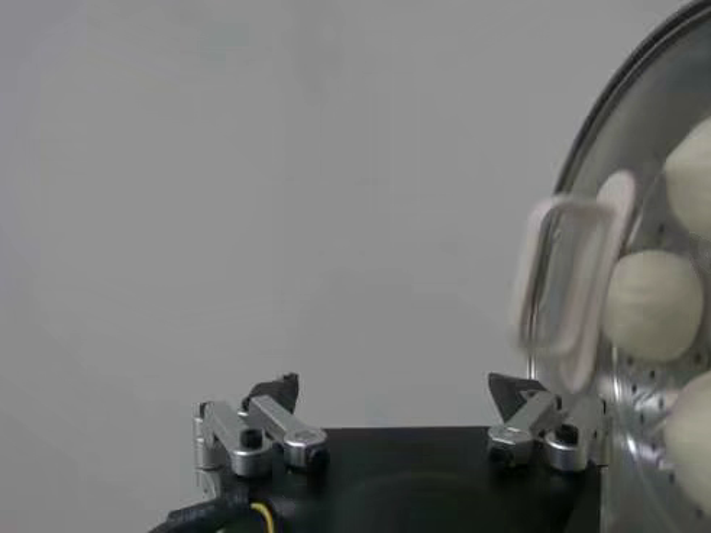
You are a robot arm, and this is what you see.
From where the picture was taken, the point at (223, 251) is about 0.590 m away.
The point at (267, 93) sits 0.572 m from the camera.
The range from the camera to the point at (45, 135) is 0.590 m.
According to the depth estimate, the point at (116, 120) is 0.584 m from the camera.
